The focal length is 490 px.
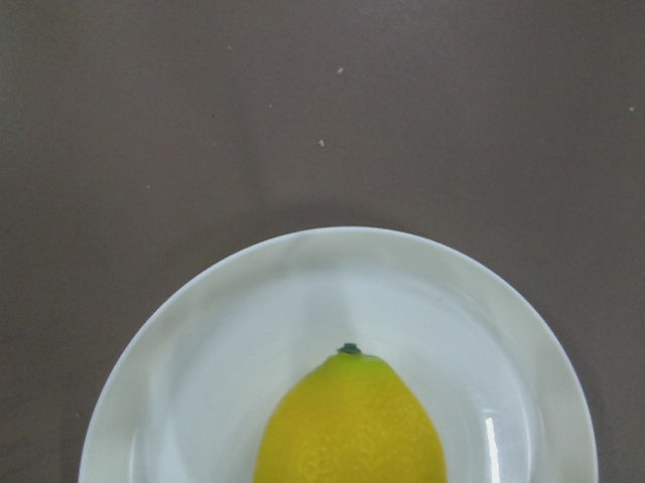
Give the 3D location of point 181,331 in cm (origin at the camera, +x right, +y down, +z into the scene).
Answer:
(-6.9, 3.4, 18.4)

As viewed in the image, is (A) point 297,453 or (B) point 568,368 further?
(B) point 568,368

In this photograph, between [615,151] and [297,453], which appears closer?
[297,453]

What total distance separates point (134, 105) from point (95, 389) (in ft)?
0.372

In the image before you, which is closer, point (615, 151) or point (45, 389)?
point (45, 389)

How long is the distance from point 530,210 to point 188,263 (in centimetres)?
14.4

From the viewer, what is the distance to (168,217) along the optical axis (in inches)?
7.72

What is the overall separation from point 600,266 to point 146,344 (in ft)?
0.616

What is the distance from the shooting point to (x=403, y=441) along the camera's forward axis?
0.163 meters

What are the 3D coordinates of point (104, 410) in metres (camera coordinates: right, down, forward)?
(-0.094, 0.061, 0.176)

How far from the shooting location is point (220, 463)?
186 millimetres

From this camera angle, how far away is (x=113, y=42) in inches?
7.74

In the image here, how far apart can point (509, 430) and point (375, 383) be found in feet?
0.216

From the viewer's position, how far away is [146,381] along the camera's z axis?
18.2 cm

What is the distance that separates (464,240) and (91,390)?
6.32 inches

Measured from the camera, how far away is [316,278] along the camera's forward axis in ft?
0.633

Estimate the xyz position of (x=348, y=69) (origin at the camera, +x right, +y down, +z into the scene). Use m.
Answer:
(-0.008, -0.072, 0.207)

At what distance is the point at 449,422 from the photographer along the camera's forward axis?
0.194m

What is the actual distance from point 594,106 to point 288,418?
18.3 centimetres

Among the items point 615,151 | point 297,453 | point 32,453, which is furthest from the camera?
point 615,151

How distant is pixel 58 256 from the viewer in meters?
0.191

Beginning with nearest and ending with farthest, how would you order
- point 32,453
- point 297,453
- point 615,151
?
1. point 297,453
2. point 32,453
3. point 615,151

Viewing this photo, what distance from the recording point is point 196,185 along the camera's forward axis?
19.8cm
